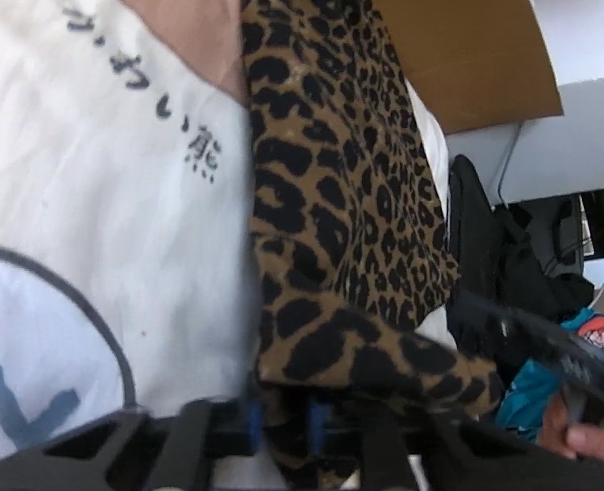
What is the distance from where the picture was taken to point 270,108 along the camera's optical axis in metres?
0.172

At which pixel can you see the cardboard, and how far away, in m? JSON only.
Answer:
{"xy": [463, 38], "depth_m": 0.399}

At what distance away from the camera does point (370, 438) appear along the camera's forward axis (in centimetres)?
8.0

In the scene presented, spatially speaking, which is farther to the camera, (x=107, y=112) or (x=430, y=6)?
(x=430, y=6)

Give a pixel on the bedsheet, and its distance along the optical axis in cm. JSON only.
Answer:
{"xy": [23, 155], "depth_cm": 9.8}

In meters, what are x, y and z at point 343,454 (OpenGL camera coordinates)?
(0.011, -0.052, -0.091)

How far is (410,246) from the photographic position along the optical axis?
11.12 inches

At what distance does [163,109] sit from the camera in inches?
5.74

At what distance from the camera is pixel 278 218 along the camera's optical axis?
16.2cm

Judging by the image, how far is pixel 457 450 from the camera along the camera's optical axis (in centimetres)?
6.9

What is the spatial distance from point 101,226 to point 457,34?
44.8 centimetres

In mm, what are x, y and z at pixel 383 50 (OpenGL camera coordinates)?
(81, 195, -356)

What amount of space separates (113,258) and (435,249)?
0.330 meters

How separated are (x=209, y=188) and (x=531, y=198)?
60.5 cm

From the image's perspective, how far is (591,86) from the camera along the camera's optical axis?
1.309 ft

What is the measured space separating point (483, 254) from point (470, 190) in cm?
9.2

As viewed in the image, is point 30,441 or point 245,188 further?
point 245,188

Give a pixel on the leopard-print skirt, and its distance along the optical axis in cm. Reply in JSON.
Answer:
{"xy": [341, 171], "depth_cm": 18.5}

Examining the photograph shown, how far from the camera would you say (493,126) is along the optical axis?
0.500 meters
